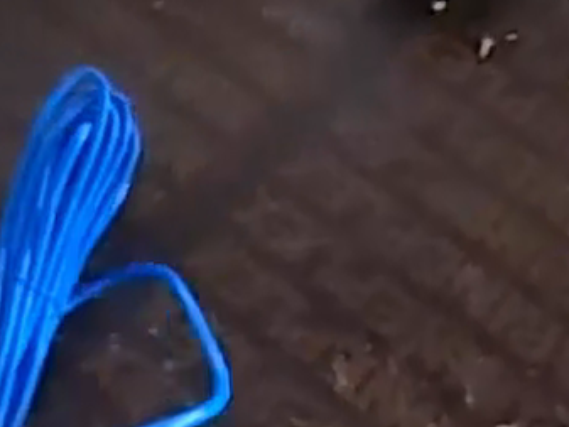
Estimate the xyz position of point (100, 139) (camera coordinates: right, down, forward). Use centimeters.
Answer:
(-11.7, -4.8, 74.1)

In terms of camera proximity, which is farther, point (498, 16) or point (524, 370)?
point (498, 16)

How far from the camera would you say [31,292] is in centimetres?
70.2

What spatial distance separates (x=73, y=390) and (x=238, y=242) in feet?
0.47

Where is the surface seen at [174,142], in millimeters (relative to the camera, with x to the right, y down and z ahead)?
(-76, -49, 802)

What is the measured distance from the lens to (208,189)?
792 mm

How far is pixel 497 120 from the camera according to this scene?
2.701ft

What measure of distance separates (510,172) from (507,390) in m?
0.17

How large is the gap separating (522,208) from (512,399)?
146 millimetres

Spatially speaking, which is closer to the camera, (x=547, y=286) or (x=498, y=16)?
(x=547, y=286)

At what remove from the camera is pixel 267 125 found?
0.81 m

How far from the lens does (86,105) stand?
2.422 feet

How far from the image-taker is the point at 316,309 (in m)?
0.76

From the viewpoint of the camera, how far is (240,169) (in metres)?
0.80

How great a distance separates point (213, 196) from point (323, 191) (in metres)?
0.07

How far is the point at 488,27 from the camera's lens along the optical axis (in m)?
0.85

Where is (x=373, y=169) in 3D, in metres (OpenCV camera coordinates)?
(0.063, -0.031, 0.811)

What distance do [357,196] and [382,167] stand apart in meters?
0.04

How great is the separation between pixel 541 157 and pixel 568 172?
0.072 ft

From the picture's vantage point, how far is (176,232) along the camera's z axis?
30.59 inches
